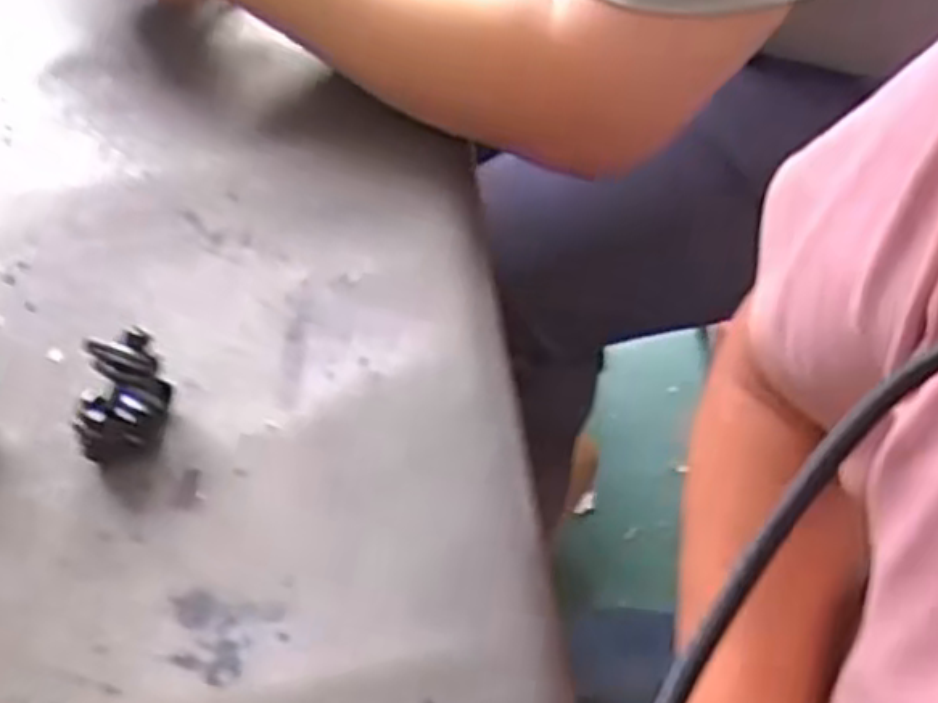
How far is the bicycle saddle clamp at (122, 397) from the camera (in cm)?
57.4
